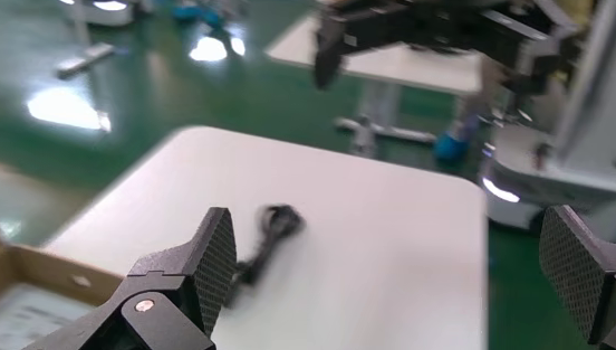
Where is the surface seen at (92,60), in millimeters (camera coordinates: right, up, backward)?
(-1225, 650, -2918)

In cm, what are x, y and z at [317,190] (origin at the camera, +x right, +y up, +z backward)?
(1.7, -2.4, -75.2)

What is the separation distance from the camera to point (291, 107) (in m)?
2.547

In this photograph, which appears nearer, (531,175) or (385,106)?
(531,175)

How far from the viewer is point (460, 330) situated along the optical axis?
0.540 metres

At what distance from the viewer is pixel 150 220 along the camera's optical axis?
0.699 metres

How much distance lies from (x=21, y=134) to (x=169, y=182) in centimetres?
180.2

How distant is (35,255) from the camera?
23.27 inches

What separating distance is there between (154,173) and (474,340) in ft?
1.749

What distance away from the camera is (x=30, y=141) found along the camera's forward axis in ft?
7.210

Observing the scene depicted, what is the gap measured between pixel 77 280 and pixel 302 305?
0.853 feet

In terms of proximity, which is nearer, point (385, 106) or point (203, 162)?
point (203, 162)

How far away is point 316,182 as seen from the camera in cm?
77.0

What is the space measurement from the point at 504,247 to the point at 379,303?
1.485 m

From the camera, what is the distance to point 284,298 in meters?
0.583

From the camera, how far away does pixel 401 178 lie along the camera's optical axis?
2.565 feet

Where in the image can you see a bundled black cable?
(265, 239)

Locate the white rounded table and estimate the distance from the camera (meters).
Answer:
(381, 196), 0.742 meters
